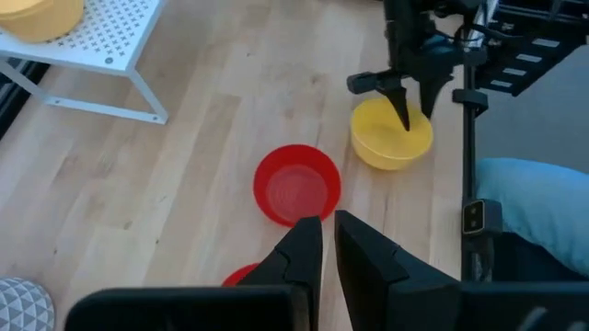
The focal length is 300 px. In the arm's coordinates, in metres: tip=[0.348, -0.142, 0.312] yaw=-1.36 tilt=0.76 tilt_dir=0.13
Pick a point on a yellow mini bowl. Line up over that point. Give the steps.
Yellow mini bowl: pixel (387, 146)
Where the gripper would land: (286, 275)
Error right in the picture ≈ 0.151 m
Error up in the picture ≈ 0.186 m
Picture right, in the arm's axes = (cos(yaw), sin(yaw)) = (cos(-1.36), sin(-1.36)) = (0.209, -0.978)
Picture up, in the arm's axes = (-sin(yaw), cos(yaw)) = (0.978, 0.209)
Move = error right · picture right + error up · picture up = 0.151 · (0.209, -0.978) + 0.186 · (0.978, 0.209) = (0.213, -0.109) m
New position = tip + move = (0.348, -0.142) + (0.213, -0.109) = (0.561, -0.251) m
Length of the move = √(0.213² + (-0.109)²) = 0.239 m
Lined up already (within 0.02 m)? 0.239 ≥ 0.02, so no
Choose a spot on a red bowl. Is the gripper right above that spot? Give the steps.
Red bowl: pixel (297, 184)
Where the gripper would land: (286, 275)
Error right in the picture ≈ 0.014 m
Error up in the picture ≈ 0.129 m
Picture right, in the arm's axes = (cos(yaw), sin(yaw)) = (cos(-1.36), sin(-1.36)) = (0.209, -0.978)
Picture up, in the arm's axes = (-sin(yaw), cos(yaw)) = (0.978, 0.209)
Move = error right · picture right + error up · picture up = 0.014 · (0.209, -0.978) + 0.129 · (0.978, 0.209) = (0.129, 0.013) m
New position = tip + move = (0.348, -0.142) + (0.129, 0.013) = (0.477, -0.129) m
Length of the move = √(0.129² + 0.013²) = 0.130 m
Lined up (within 0.02 m)? 0.130 ≥ 0.02, so no
